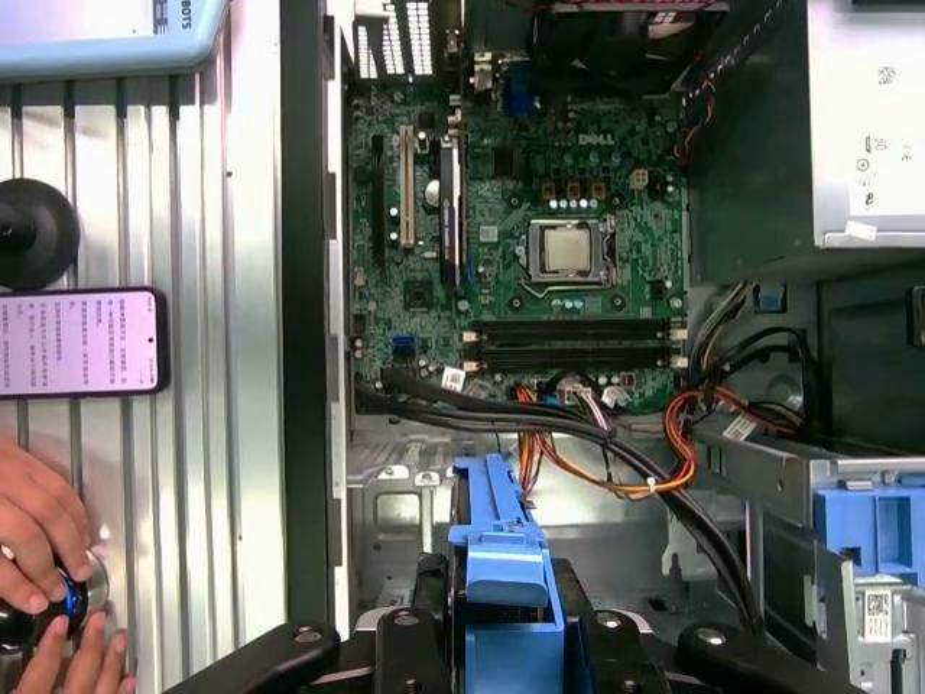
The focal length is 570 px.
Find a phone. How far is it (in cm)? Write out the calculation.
Location: (81, 343)
Opposite edges: (81, 289), (85, 396)
Apparent size = √((85 − 81)² + (396 − 289)²) = 107 px
True size ≈ 7.9 cm
Distance from the camera = focal length × true size ÷ apparent size = 570 × 7.9 ÷ 107 = 42.1 cm
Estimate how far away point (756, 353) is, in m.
0.426
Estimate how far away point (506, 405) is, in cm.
34.8
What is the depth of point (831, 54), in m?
0.281
